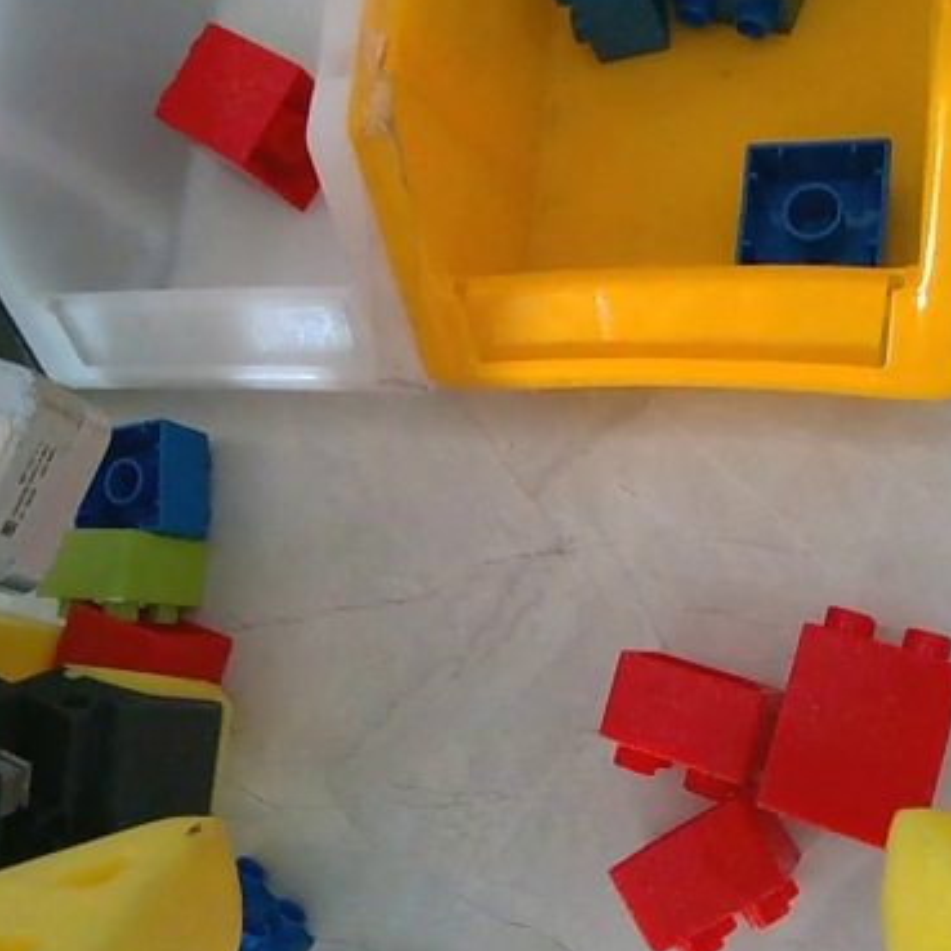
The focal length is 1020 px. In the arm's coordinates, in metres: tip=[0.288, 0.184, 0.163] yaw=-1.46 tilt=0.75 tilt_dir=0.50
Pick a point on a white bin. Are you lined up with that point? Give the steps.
White bin: pixel (217, 341)
Where the gripper would land, going straight down: (752, 784)
Error right in the picture ≈ -0.130 m
Error up in the picture ≈ 0.108 m
Picture right, in the arm's axes = (cos(yaw), sin(yaw)) = (cos(-1.46), sin(-1.46)) = (0.111, -0.994)
Picture up, in the arm's axes = (-sin(yaw), cos(yaw)) = (0.994, 0.111)
Move = error right * picture right + error up * picture up = -0.130 * (0.111, -0.994) + 0.108 * (0.994, 0.111) = (0.093, 0.141) m
Target = tip + move = (0.288, 0.184) + (0.093, 0.141) = (0.381, 0.325) m
Length of the move = sqrt(0.093^2 + 0.141^2) = 0.169 m
Lined up (within 0.02 m)? 0.169 >= 0.02, so no
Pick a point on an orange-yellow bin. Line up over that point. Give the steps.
Orange-yellow bin: pixel (681, 341)
Where the gripper would land, going straight down: (752, 784)
Error right in the picture ≈ -0.009 m
Error up in the picture ≈ 0.092 m
Picture right, in the arm's axes = (cos(yaw), sin(yaw)) = (cos(-1.46), sin(-1.46)) = (0.111, -0.994)
Picture up, in the arm's axes = (-sin(yaw), cos(yaw)) = (0.994, 0.111)
Move = error right * picture right + error up * picture up = -0.009 * (0.111, -0.994) + 0.092 * (0.994, 0.111) = (0.090, 0.019) m
Target = tip + move = (0.288, 0.184) + (0.090, 0.019) = (0.378, 0.203) m
Length of the move = sqrt(0.090^2 + 0.019^2) = 0.092 m
Lined up before the move (within 0.02 m)? 0.092 >= 0.02, so no
